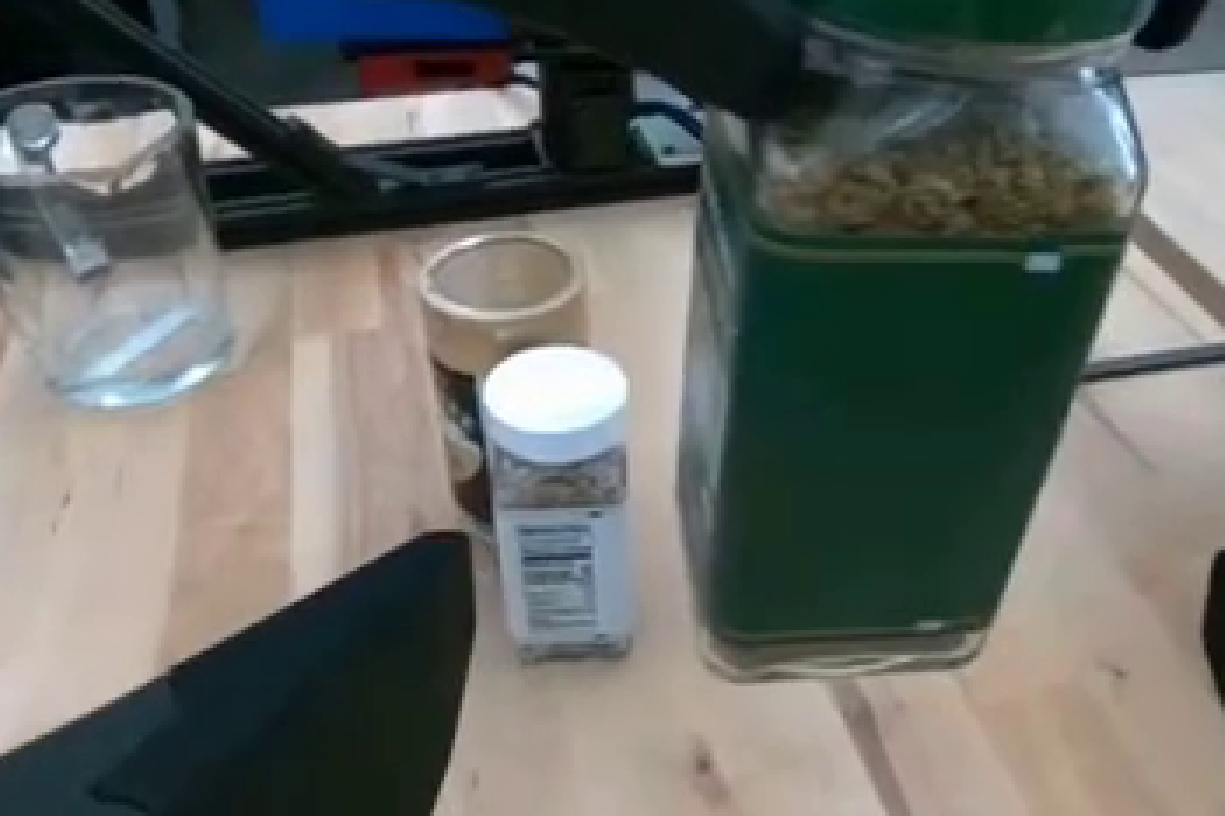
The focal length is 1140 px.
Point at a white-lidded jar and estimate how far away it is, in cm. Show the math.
Pixel: (551, 400)
Edge pixels: (494, 504), (624, 500)
Size in the image = √((624 − 494)² + (504 − 500)²) = 130 px
Actual size ≈ 4.1 cm
Depth = focal length × actual size / size in the image = 1140 × 4.1 / 130 = 36.0 cm
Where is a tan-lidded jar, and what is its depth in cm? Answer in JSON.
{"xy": [498, 281], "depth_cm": 41.0}
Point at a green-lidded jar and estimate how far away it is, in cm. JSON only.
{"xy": [918, 211], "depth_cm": 11.4}
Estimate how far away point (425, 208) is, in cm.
64.1
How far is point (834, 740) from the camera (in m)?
0.38
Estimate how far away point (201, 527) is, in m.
0.45
